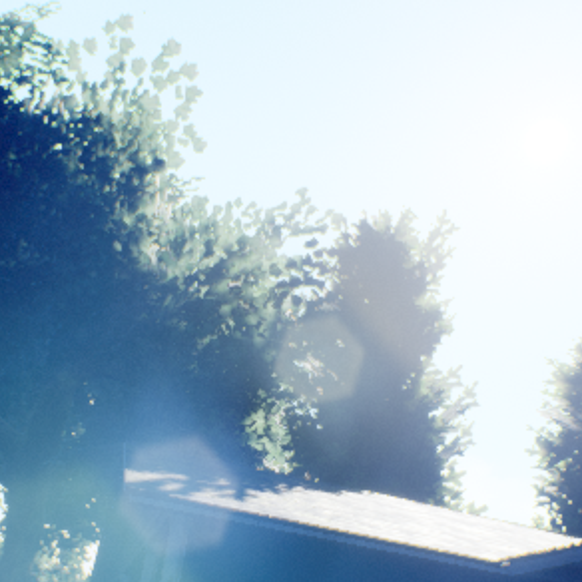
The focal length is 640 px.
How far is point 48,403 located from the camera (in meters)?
26.3

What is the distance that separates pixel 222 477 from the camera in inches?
363

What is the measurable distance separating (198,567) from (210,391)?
15371mm

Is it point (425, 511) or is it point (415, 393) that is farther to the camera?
point (415, 393)

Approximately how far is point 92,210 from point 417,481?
16.9m

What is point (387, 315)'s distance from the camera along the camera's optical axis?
2534 centimetres

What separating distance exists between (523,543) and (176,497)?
643 centimetres

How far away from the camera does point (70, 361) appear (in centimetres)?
3081

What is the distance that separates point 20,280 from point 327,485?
15.6 metres

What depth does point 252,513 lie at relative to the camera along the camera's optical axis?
252 inches

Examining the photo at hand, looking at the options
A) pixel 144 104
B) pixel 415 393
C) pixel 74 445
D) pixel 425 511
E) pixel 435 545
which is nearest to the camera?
pixel 435 545

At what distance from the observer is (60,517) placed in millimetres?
36056

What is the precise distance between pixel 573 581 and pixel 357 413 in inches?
544

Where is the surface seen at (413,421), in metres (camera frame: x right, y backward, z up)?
(4.02, -20.80, -4.40)

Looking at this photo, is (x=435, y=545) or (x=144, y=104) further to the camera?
(x=144, y=104)

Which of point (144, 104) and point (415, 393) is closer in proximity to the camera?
point (415, 393)

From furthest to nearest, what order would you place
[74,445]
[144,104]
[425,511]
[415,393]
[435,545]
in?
[144,104], [74,445], [415,393], [425,511], [435,545]

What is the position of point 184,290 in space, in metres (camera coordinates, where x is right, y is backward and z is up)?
(-4.05, -24.28, -0.13)

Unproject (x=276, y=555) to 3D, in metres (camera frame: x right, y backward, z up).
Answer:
(-0.21, -8.50, -3.75)

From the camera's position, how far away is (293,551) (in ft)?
26.5

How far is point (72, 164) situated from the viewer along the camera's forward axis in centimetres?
2794

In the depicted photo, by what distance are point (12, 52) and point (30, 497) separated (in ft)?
66.3

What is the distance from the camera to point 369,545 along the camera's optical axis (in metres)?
6.73
